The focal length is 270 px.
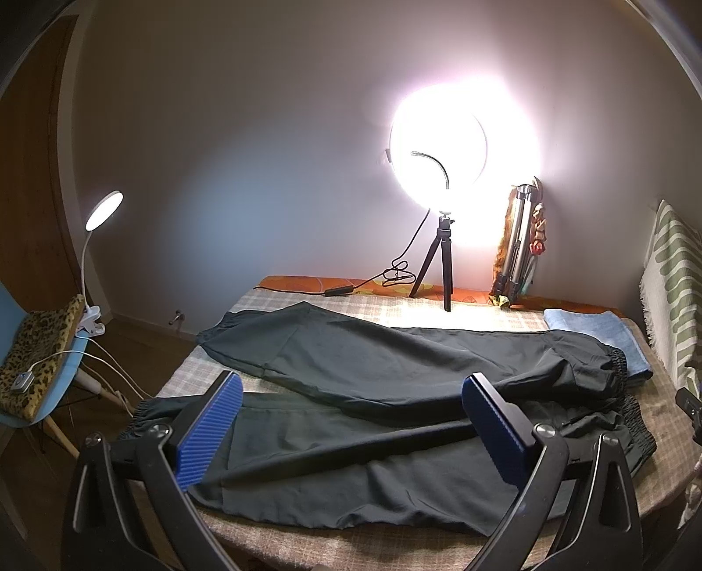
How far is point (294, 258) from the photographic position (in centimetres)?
74.4

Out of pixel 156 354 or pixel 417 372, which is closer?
pixel 417 372

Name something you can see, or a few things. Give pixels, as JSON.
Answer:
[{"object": "ring light", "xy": [438, 145]}]

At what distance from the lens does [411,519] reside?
0.20 m

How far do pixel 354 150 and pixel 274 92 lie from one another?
0.26 metres

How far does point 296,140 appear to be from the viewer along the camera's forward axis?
1.873 feet

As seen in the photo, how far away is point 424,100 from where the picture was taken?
0.43 m

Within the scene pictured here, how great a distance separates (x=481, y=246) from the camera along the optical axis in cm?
61.4

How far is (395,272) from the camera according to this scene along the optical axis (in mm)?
687

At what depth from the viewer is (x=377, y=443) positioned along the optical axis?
0.29 m

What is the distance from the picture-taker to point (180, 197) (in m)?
0.70

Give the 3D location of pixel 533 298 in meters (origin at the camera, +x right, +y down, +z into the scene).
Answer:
(0.521, 0.009, 0.635)

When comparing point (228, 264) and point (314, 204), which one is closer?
point (314, 204)

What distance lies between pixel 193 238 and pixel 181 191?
0.546ft

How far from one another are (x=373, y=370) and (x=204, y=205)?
2.251 ft

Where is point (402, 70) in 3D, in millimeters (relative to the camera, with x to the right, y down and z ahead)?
(119, -504, 434)

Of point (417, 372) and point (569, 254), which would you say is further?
point (569, 254)

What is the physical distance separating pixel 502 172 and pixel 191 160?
2.793 ft
